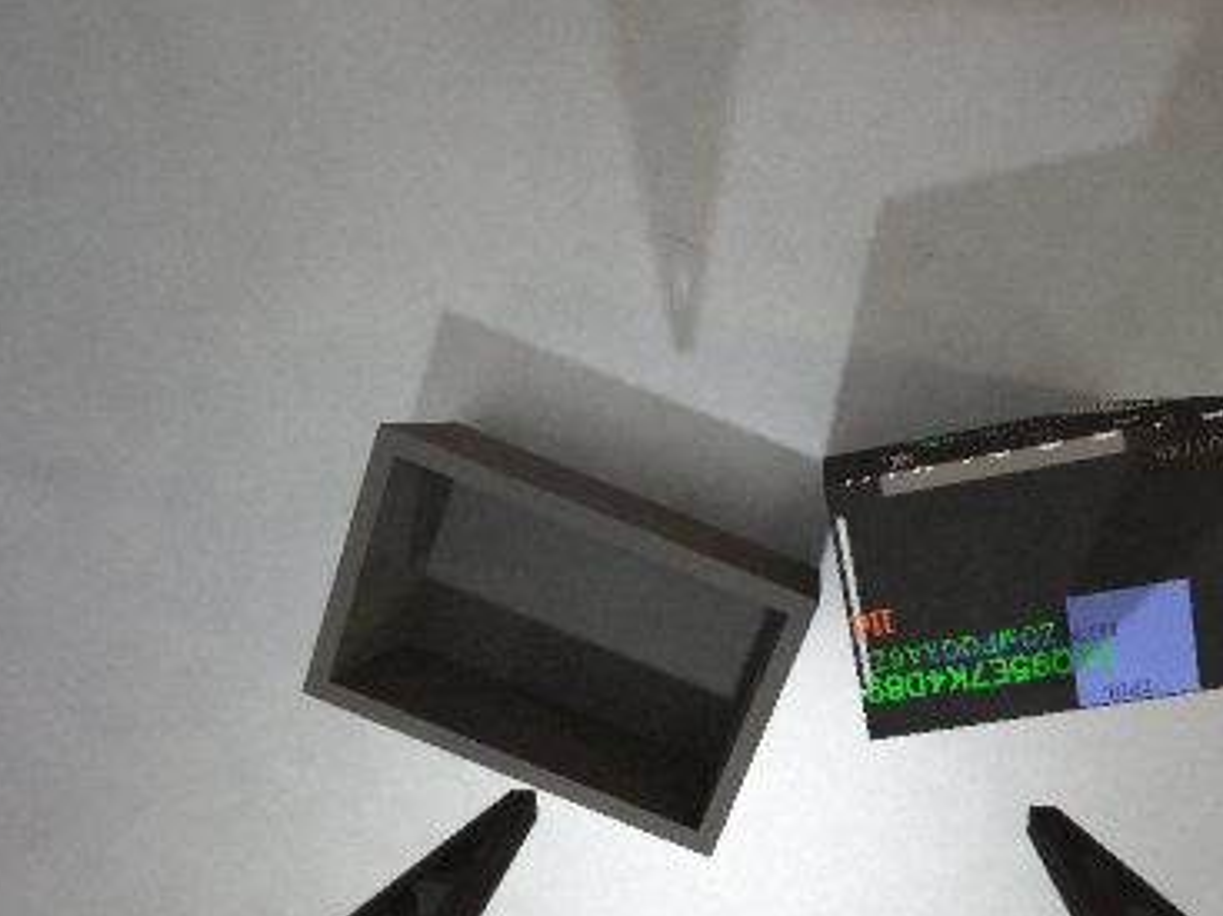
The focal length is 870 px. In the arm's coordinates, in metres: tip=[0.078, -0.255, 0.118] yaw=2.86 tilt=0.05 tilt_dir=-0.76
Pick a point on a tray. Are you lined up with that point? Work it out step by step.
Tray: at (558, 631)
Spot straight below the gripper: (799, 633)
Gap right in the picture ≈ -0.068 m
Gap up in the picture ≈ -0.001 m
Picture right, in the arm's axes = (cos(yaw), sin(yaw)) = (cos(2.86), sin(2.86)) = (-0.961, 0.278)
Picture up, in the arm's axes = (-sin(yaw), cos(yaw)) = (-0.278, -0.961)
Move = gap right * picture right + gap up * picture up = -0.068 * (-0.961, 0.278) + (-0.001) * (-0.278, -0.961) = (0.066, -0.018) m
Target = tip + move = (0.078, -0.255) + (0.066, -0.018) = (0.144, -0.273) m
Length of the move = sqrt(0.066^2 + (-0.018)^2) = 0.068 m
Lined up (within 0.02 m)? 0.068 >= 0.02, so no
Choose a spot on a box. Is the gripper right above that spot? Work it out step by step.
Box: at (1074, 561)
Spot straight below the gripper: (799, 633)
Gap right in the picture ≈ 0.047 m
Gap up in the picture ≈ 0.035 m
Picture right, in the arm's axes = (cos(yaw), sin(yaw)) = (cos(2.86), sin(2.86)) = (-0.961, 0.278)
Picture up, in the arm's axes = (-sin(yaw), cos(yaw)) = (-0.278, -0.961)
Move = gap right * picture right + gap up * picture up = 0.047 * (-0.961, 0.278) + 0.035 * (-0.278, -0.961) = (-0.055, -0.021) m
Target = tip + move = (0.078, -0.255) + (-0.055, -0.021) = (0.023, -0.276) m
Length of the move = sqrt((-0.055)^2 + (-0.021)^2) = 0.059 m
Lined up (within 0.02 m)? 0.059 >= 0.02, so no
